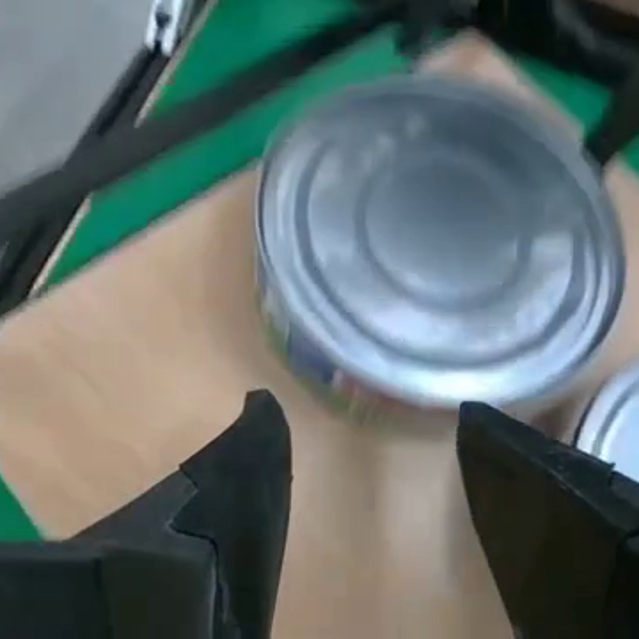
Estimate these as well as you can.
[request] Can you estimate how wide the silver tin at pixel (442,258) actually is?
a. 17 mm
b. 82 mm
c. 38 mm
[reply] b. 82 mm
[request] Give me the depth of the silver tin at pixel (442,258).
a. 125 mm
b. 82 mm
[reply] a. 125 mm
